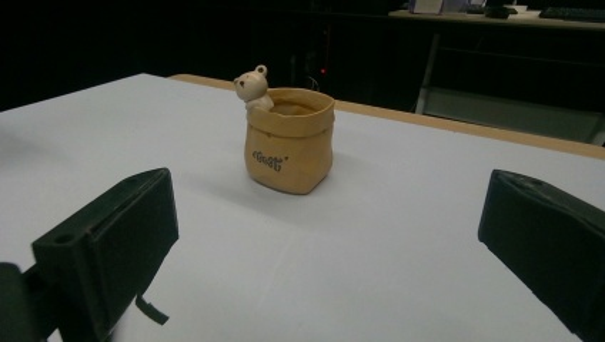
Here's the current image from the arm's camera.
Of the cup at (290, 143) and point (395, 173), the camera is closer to the cup at (290, 143).
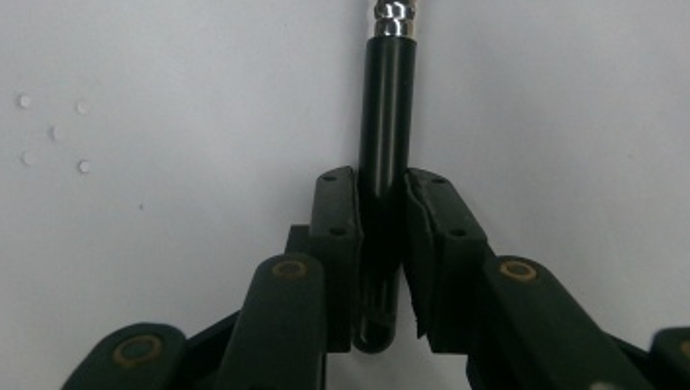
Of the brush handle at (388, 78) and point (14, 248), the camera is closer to the brush handle at (388, 78).
